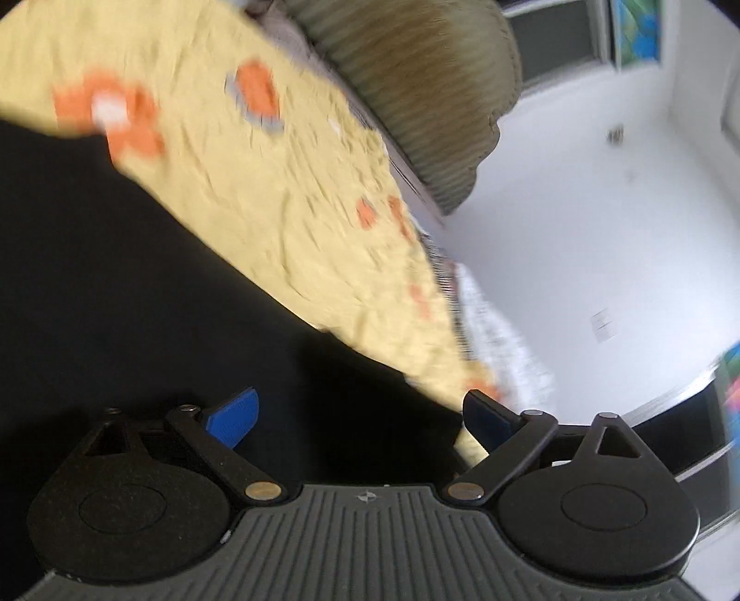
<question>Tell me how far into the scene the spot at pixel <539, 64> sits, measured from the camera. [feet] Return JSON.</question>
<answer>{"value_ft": 4}</answer>
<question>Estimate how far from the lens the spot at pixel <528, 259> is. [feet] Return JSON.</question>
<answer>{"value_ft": 6}</answer>
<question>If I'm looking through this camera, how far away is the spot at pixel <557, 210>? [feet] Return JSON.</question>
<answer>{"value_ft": 6}</answer>
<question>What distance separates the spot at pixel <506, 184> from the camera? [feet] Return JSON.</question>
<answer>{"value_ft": 7}</answer>
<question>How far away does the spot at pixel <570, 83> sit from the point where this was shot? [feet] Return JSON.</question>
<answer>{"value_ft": 5}</answer>
